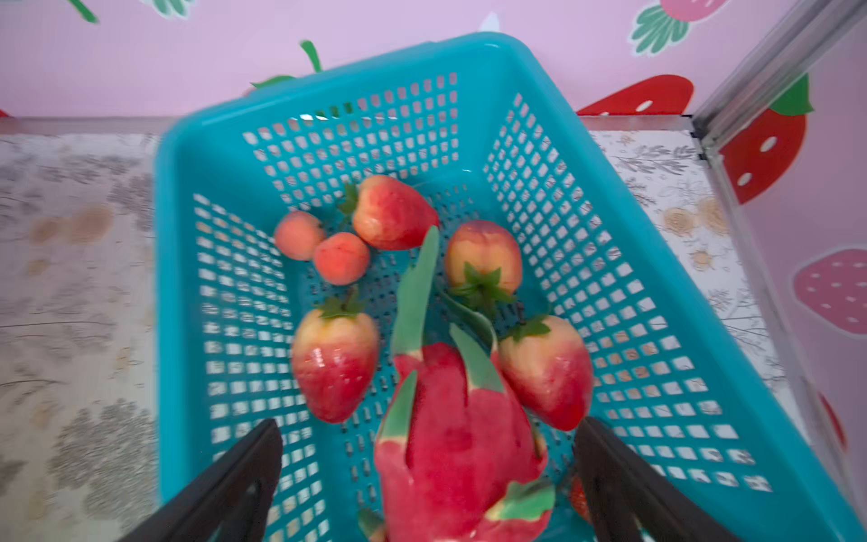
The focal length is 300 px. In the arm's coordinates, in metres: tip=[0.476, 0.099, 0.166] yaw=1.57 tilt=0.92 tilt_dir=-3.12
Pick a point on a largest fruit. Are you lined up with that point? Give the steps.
Largest fruit: at (459, 454)
Spot straight below the gripper: (428, 431)
Gap right in the image ≈ 0.014 m
Gap up in the image ≈ -0.008 m
Image right, in the arm's axes = (cos(yaw), sin(yaw)) = (cos(1.57), sin(1.57)) = (0.001, 1.000)
Image up, in the arm's axes = (-sin(yaw), cos(yaw)) = (-1.000, 0.001)
Move = gap right × image right + gap up × image up = 0.014 × (0.001, 1.000) + (-0.008) × (-1.000, 0.001) = (0.008, 0.014) m
New position = tip + move = (0.476, 0.099) + (0.008, 0.014) = (0.484, 0.113) m
Distance to move = √(0.008² + 0.014²) = 0.016 m
Lined up (within 0.02 m)? 0.016 < 0.02, so yes
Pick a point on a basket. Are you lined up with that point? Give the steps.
Basket: at (453, 115)
Spot straight below the gripper: (428, 431)
Gap right in the image ≈ 0.022 m
Gap up in the image ≈ 0.226 m
Image right, in the arm's axes = (cos(yaw), sin(yaw)) = (cos(1.57), sin(1.57)) = (0.001, 1.000)
Image up, in the arm's axes = (-sin(yaw), cos(yaw)) = (-1.000, 0.001)
Move = gap right × image right + gap up × image up = 0.022 × (0.001, 1.000) + 0.226 × (-1.000, 0.001) = (-0.226, 0.022) m
New position = tip + move = (0.476, 0.099) + (-0.226, 0.022) = (0.250, 0.121) m
Distance to move = √((-0.226)² + 0.022²) = 0.227 m
Lined up (within 0.02 m)? 0.227 ≥ 0.02, so no
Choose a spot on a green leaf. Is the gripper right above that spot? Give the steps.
Green leaf: at (787, 109)
Spot straight below the gripper: (428, 431)
Gap right in the image ≈ 0.349 m
Gap up in the image ≈ 0.257 m
Image right, in the arm's axes = (cos(yaw), sin(yaw)) = (cos(1.57), sin(1.57)) = (0.001, 1.000)
Image up, in the arm's axes = (-sin(yaw), cos(yaw)) = (-1.000, 0.001)
Move = gap right × image right + gap up × image up = 0.349 × (0.001, 1.000) + 0.257 × (-1.000, 0.001) = (-0.257, 0.349) m
New position = tip + move = (0.476, 0.099) + (-0.257, 0.349) = (0.219, 0.448) m
Distance to move = √((-0.257)² + 0.349²) = 0.433 m
Lined up (within 0.02 m)? 0.433 ≥ 0.02, so no
